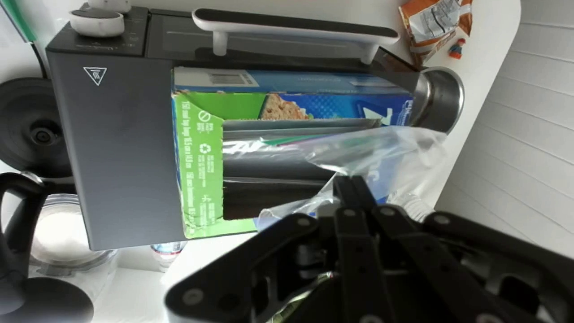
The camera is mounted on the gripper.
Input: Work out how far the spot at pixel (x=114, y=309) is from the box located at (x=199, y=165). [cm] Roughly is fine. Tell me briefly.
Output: Looks like 47 centimeters.
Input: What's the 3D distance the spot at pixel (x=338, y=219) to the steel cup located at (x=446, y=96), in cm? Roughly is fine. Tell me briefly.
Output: 51 centimeters or so.
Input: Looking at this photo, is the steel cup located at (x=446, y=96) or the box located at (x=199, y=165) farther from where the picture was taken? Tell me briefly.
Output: The steel cup is deeper.
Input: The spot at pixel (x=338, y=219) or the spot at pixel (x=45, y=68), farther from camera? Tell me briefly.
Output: The spot at pixel (x=45, y=68) is more distant.
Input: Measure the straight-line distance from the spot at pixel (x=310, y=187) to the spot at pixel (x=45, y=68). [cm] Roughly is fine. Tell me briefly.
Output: I get 38 centimeters.
